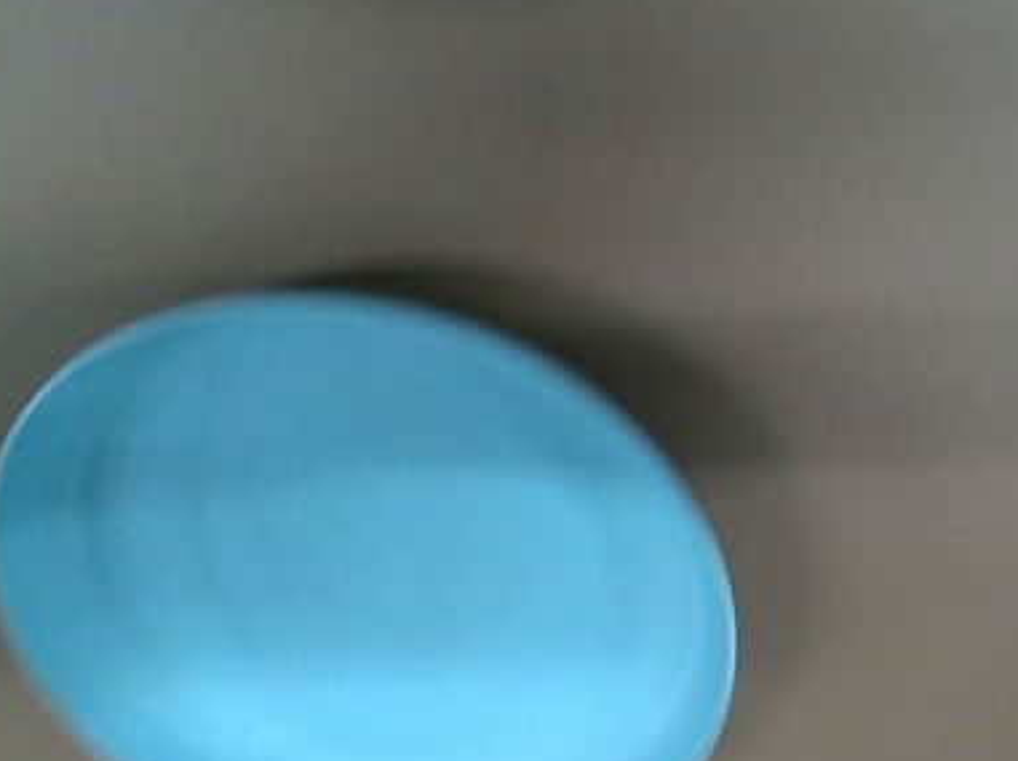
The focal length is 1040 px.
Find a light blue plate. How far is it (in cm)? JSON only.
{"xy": [329, 559], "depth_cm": 28.6}
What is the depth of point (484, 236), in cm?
24.3
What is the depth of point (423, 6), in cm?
21.7
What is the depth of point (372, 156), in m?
0.23
